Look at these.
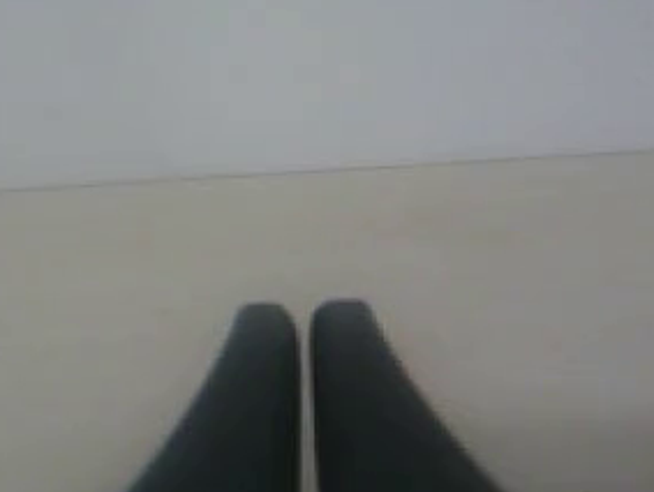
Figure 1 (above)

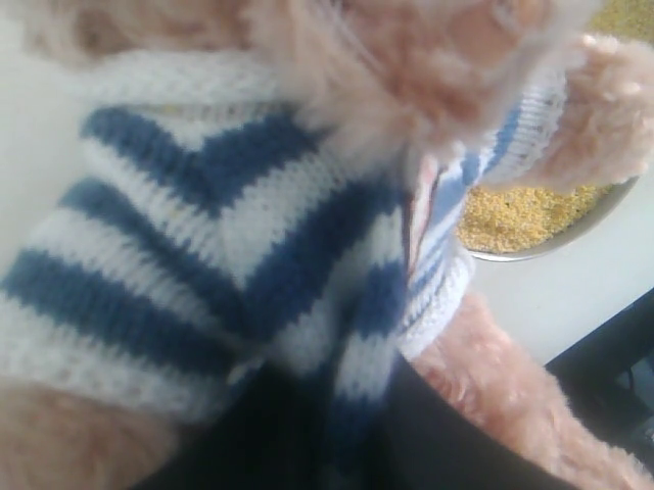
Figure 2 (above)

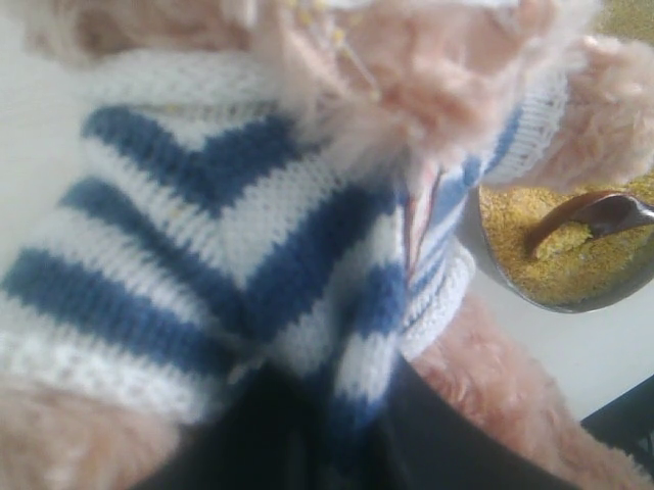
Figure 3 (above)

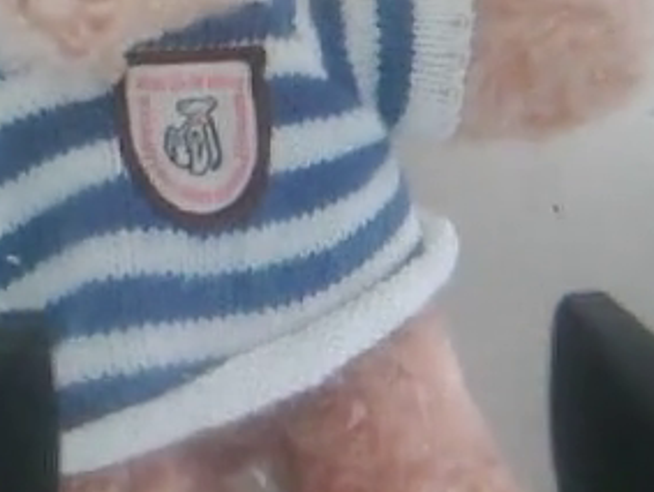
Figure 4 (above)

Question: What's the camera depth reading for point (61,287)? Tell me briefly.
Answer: Seen from the camera, point (61,287) lies at a depth of 22.5 centimeters.

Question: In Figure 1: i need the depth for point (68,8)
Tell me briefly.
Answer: Point (68,8) sits 66.0 centimeters from the camera.

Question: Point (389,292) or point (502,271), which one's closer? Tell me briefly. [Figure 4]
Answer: Between point (502,271) and point (389,292), the one that comes first in depth is point (389,292).

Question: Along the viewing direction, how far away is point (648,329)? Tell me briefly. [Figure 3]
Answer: The depth of point (648,329) is 35.6 centimeters.

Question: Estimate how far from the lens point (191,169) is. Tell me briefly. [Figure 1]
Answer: The range from the camera to point (191,169) is 71.5 centimeters.

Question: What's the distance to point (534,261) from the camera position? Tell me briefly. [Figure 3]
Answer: Along the camera's viewing axis, point (534,261) is 24.4 centimeters out.

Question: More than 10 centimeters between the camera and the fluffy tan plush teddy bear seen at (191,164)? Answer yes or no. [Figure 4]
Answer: yes

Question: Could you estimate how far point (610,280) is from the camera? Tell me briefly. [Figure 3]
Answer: Point (610,280) appears at a camera distance of 26.5 centimeters.

